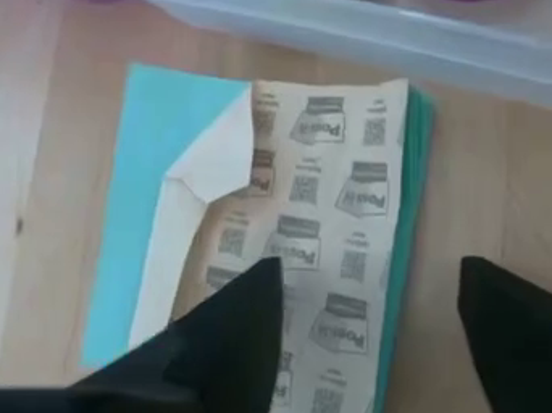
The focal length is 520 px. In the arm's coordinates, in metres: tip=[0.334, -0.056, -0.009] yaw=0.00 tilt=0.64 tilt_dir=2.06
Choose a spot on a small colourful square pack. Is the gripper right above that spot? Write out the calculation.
Small colourful square pack: pixel (289, 260)
Where the gripper would land: (375, 282)
Gap right in the picture: about -0.017 m
Gap up in the picture: about 0.004 m
Picture right, in the arm's axes = (cos(yaw), sin(yaw)) = (cos(0.00), sin(0.00)) = (1.000, 0.000)
Picture up, in the arm's axes = (-sin(yaw), cos(yaw)) = (0.000, 1.000)
Move = gap right * picture right + gap up * picture up = -0.017 * (1.000, 0.000) + 0.004 * (0.000, 1.000) = (-0.017, 0.004) m
New position = tip + move = (0.334, -0.056) + (-0.017, 0.004) = (0.317, -0.052) m
Length of the move = sqrt((-0.017)^2 + 0.004^2) = 0.017 m
Lined up (within 0.02 m)? 0.017 < 0.02, so yes
